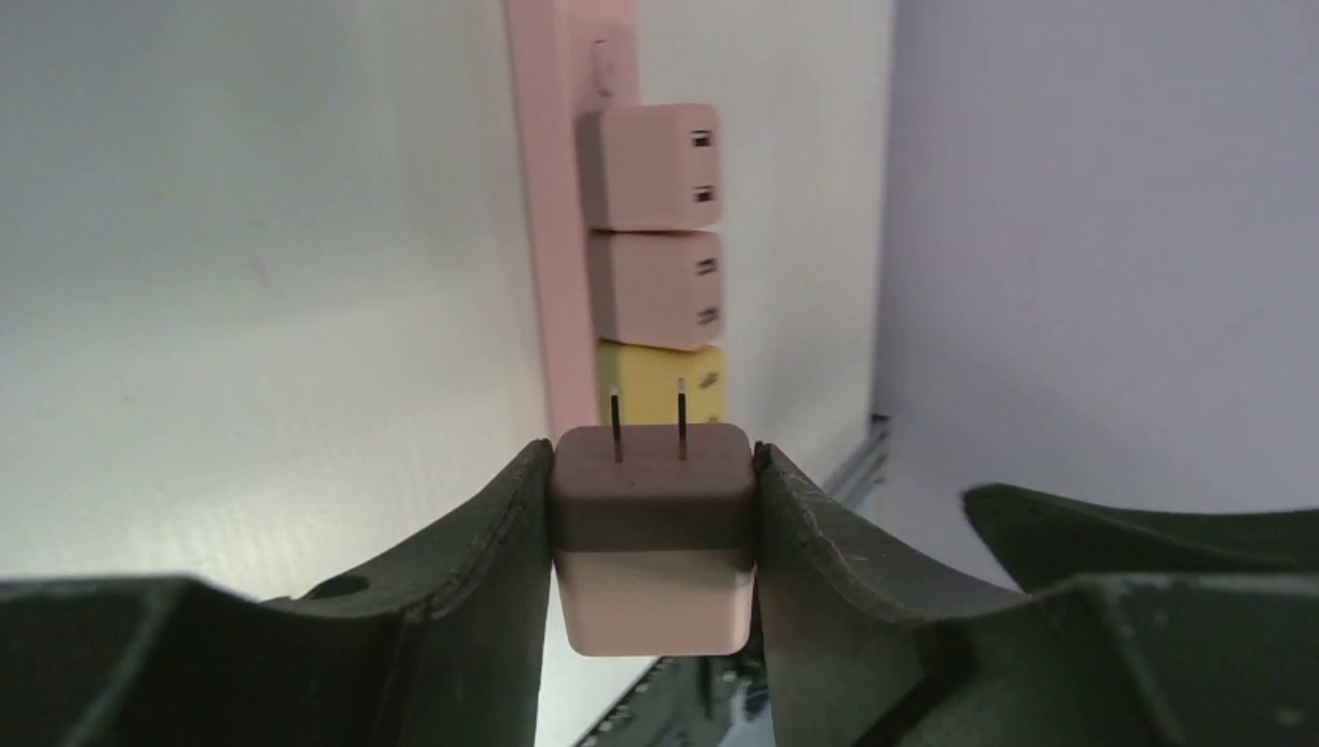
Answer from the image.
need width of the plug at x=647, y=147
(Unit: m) It's about 0.048 m across.
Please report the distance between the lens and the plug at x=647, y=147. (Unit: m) The camera is 0.221 m from the plug at x=647, y=147.
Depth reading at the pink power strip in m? Around 0.227 m.
